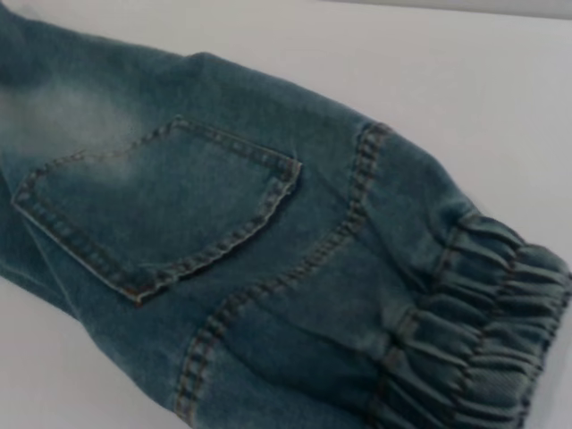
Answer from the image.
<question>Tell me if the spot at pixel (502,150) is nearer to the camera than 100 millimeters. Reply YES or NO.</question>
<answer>NO</answer>
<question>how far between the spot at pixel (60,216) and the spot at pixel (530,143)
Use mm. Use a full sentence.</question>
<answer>In the real scene, the spot at pixel (60,216) and the spot at pixel (530,143) are separated by 251 millimeters, point to point.</answer>
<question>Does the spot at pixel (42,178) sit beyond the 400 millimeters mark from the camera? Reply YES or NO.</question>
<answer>NO</answer>
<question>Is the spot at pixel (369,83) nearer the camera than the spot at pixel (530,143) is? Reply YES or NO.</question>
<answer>NO</answer>
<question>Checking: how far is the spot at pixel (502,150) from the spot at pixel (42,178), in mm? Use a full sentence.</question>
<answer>The spot at pixel (502,150) and the spot at pixel (42,178) are 253 millimeters apart.</answer>
